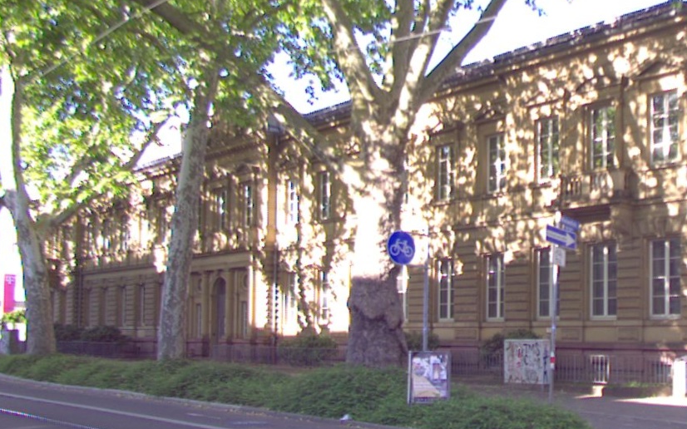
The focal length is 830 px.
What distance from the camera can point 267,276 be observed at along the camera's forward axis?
3876 centimetres

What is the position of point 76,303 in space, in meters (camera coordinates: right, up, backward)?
(-16.66, -5.67, -56.84)

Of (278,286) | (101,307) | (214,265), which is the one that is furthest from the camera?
(101,307)

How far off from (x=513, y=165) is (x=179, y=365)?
12.1 meters

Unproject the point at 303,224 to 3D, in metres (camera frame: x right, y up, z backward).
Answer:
(-1.65, -0.43, -37.77)

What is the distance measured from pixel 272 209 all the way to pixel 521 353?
19.7 meters

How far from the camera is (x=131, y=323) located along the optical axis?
5064cm

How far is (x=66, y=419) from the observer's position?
15.6m

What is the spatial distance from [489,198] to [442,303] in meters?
4.70

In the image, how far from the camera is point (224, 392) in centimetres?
1851

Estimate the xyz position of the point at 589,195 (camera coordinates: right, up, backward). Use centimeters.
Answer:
(717, 59, -2377)

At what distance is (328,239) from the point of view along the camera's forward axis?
118ft

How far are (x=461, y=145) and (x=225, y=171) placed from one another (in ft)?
51.0

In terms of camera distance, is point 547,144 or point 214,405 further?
point 547,144

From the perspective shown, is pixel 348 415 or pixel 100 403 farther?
pixel 100 403

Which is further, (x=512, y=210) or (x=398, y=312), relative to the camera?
(x=512, y=210)

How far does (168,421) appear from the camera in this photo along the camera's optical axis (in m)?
15.4

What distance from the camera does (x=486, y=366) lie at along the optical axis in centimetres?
2821

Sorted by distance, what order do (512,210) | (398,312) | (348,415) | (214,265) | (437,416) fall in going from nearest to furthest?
(437,416) < (348,415) < (398,312) < (512,210) < (214,265)

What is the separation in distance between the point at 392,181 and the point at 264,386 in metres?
5.71

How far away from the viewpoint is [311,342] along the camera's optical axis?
32.7 metres

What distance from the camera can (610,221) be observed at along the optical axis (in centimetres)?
2378

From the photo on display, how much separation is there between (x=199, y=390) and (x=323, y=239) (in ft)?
57.5
